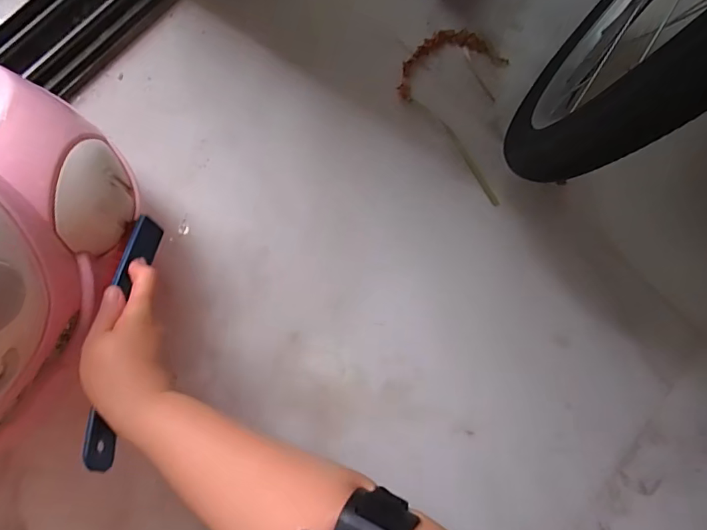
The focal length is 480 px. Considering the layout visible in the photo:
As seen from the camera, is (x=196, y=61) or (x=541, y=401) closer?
(x=196, y=61)

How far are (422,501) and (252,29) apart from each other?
0.54 meters

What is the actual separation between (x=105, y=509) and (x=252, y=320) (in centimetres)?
24.1

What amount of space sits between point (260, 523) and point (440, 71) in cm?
51.2

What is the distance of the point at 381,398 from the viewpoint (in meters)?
0.51

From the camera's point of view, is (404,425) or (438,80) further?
(438,80)

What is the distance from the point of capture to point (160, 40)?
498mm

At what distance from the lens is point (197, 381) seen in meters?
0.48

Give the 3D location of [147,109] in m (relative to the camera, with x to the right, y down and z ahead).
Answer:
(-0.218, -0.164, 0.487)

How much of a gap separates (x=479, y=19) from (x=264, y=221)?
357 millimetres

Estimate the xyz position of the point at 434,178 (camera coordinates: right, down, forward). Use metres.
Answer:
(0.090, -0.098, 0.553)

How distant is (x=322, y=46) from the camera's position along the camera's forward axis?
54.0 centimetres

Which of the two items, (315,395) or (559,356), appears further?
(559,356)

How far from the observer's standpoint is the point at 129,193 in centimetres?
38.6

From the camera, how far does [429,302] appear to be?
1.750 ft

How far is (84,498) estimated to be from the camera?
460 mm

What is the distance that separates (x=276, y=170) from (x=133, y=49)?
19.8cm

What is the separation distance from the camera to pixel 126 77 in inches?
19.11

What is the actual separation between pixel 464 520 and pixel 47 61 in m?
0.64

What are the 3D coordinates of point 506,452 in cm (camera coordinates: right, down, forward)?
(16.7, 20.8, 54.9)

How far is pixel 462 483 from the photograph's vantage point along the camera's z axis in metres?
0.53
